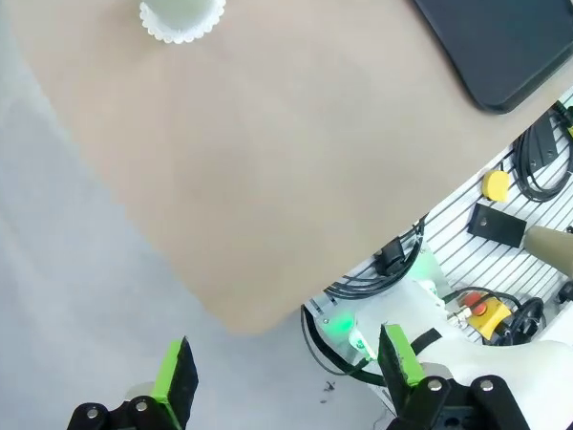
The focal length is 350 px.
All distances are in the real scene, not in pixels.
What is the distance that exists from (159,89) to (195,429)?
4.864ft

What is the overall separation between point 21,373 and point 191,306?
92.9cm

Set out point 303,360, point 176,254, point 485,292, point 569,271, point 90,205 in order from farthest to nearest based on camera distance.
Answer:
point 303,360 > point 90,205 > point 485,292 > point 569,271 > point 176,254

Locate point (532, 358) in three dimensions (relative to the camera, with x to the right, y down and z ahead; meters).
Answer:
(0.260, 0.149, 0.278)

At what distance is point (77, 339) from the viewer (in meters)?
1.133

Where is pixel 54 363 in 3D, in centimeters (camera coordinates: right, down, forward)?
(-97.6, 61.3, 112.9)

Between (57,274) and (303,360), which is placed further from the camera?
(303,360)

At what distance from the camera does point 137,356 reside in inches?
46.84

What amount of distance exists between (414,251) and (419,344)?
0.167m

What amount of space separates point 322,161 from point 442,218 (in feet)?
1.060

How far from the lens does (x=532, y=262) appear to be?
657mm

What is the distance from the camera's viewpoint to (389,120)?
379 mm

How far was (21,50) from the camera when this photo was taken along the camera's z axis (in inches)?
11.07

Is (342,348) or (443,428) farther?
(342,348)

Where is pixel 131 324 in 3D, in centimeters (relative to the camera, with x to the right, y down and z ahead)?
(-58.1, 40.4, 116.2)

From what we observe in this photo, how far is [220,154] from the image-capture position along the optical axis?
1.159 ft

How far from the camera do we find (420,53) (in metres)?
0.369

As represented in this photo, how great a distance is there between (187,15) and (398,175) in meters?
0.290

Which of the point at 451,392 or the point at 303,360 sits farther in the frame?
the point at 303,360

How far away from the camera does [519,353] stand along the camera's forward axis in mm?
304

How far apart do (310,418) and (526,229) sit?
1.248m

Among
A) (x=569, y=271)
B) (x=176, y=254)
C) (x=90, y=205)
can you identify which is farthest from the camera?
(x=90, y=205)

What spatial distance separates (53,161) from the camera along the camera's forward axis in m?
1.003
